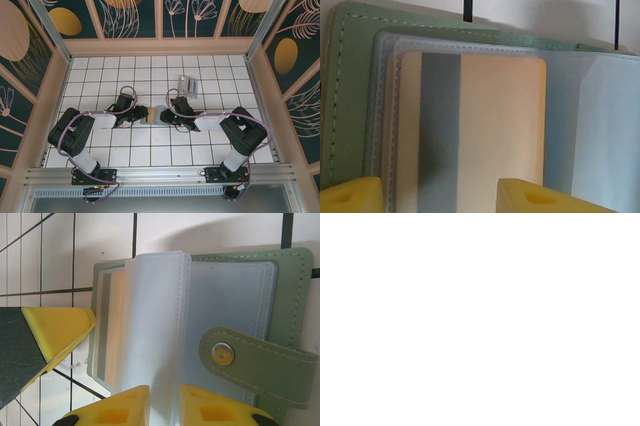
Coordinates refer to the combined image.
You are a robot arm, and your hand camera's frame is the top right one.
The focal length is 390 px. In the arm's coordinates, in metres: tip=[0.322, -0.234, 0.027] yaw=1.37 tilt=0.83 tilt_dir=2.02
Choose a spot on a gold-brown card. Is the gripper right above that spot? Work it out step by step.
Gold-brown card: at (500, 131)
Where the gripper would land: (420, 187)
Offset right in the image ≈ 0.026 m
Offset up in the image ≈ 0.011 m
Image right, in the arm's axes = (cos(yaw), sin(yaw)) = (cos(1.37), sin(1.37)) = (0.199, 0.980)
Image up, in the arm's axes = (-sin(yaw), cos(yaw)) = (-0.980, 0.199)
Move = offset right × image right + offset up × image up = 0.026 × (0.199, 0.980) + 0.011 × (-0.980, 0.199) = (-0.006, 0.028) m
Target = tip + move = (0.322, -0.234) + (-0.006, 0.028) = (0.316, -0.206) m
Distance to move = √((-0.006)² + 0.028²) = 0.029 m
Lined up (within 0.02 m)? 0.029 ≥ 0.02, so no
